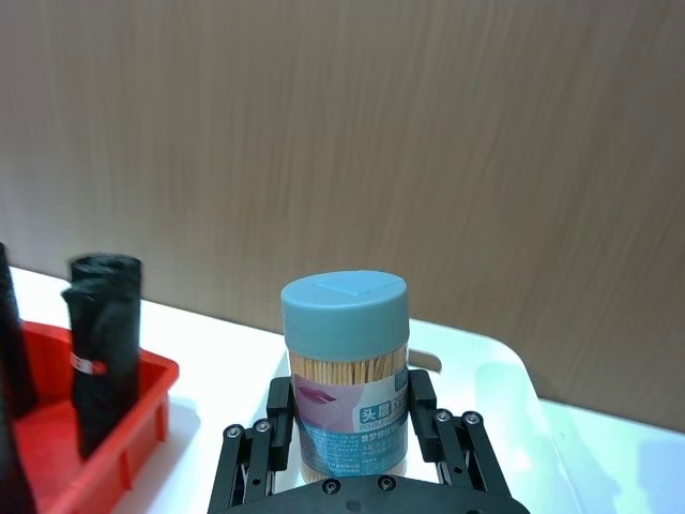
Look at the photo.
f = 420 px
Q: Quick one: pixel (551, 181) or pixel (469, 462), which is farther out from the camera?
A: Pixel (551, 181), by depth.
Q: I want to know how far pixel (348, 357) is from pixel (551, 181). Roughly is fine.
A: Estimated: 334 mm.
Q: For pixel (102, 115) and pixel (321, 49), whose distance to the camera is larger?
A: Pixel (102, 115) is the farther one.
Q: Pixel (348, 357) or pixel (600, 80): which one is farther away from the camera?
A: Pixel (600, 80) is further away.
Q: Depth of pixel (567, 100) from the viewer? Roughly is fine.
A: Approximately 354 mm.
